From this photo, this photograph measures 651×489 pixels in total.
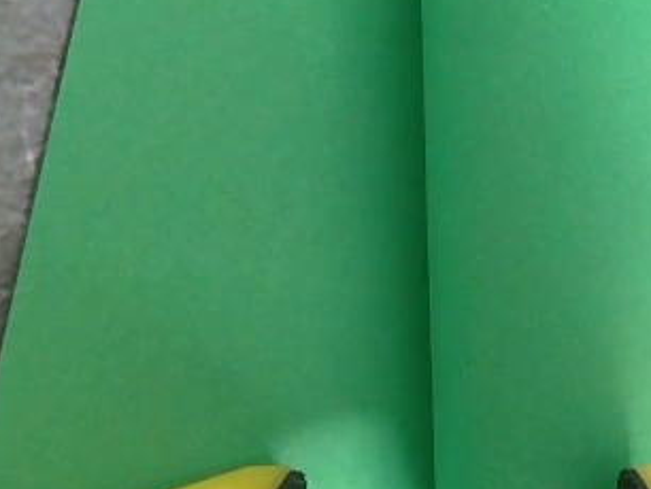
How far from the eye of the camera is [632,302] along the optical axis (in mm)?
91

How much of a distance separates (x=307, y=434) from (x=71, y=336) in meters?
0.03

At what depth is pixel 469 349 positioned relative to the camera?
95mm

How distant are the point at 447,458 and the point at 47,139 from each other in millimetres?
57

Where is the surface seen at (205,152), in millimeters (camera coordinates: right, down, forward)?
(-11, -9, 83)

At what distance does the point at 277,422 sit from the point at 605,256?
40mm

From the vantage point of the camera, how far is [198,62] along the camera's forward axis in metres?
0.08

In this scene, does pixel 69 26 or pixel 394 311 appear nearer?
pixel 69 26

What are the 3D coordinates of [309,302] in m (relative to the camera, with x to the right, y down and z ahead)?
(-0.001, 0.006, 0.092)

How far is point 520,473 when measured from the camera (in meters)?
0.10

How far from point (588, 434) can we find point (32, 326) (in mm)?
59

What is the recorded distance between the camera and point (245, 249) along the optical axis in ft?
0.28

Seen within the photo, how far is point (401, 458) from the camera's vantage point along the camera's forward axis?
10.2 centimetres

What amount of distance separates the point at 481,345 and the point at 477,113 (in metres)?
0.03

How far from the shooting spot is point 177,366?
85 mm

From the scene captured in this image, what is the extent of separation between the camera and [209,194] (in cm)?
8.4

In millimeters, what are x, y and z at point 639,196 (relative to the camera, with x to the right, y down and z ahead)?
(35, -5, 89)

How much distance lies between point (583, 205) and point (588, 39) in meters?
0.02

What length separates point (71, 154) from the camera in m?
0.08

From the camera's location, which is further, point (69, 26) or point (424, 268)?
point (424, 268)
